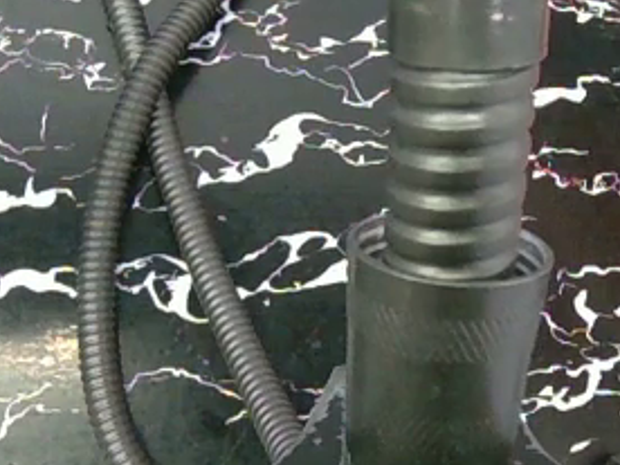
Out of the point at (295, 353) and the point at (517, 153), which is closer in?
Pretty sure it's the point at (517, 153).
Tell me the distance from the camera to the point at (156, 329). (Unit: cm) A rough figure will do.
Roughly 35 cm from the viewpoint.
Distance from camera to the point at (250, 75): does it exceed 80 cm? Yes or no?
No.
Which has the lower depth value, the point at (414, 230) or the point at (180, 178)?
The point at (414, 230), it seems.
